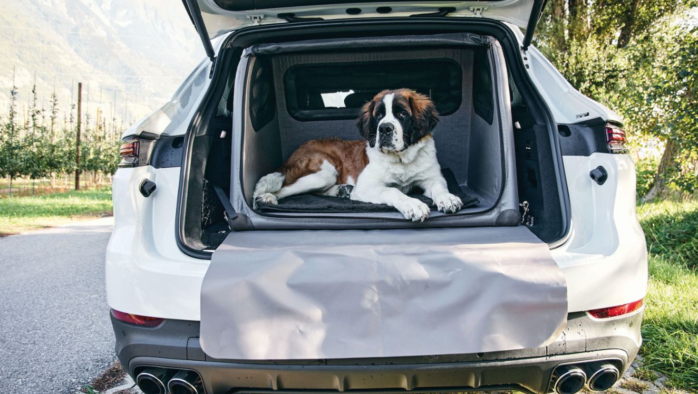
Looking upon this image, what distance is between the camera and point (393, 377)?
171 cm

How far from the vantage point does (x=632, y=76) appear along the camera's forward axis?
10319 millimetres

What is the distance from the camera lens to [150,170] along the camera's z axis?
2.08 metres

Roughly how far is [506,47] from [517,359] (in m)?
1.87

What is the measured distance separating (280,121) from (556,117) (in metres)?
2.50

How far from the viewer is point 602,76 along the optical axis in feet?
36.6

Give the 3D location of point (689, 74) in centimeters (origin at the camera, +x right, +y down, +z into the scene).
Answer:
(417, -150, 547)

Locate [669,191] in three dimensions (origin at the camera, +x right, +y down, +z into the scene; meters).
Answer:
(6.25, -0.10, 8.73)

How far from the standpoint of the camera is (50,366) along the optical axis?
3058 millimetres

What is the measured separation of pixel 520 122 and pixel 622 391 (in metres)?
1.65

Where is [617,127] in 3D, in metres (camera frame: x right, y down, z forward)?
(1.26, -0.32, 2.10)

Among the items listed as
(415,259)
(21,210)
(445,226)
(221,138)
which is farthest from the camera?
(21,210)

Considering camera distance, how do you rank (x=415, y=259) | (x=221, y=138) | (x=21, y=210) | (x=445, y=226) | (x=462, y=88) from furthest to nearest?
(x=21, y=210), (x=462, y=88), (x=221, y=138), (x=445, y=226), (x=415, y=259)

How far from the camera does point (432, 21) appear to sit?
2.67 meters

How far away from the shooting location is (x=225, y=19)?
2859 mm

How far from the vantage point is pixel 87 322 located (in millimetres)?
3912

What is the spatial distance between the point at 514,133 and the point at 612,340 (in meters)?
1.39

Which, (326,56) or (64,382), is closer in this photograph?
(64,382)

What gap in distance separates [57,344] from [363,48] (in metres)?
3.17

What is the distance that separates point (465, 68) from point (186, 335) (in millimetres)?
3020

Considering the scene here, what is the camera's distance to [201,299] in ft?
5.52

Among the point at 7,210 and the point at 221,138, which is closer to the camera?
the point at 221,138

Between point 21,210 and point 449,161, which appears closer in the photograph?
point 449,161
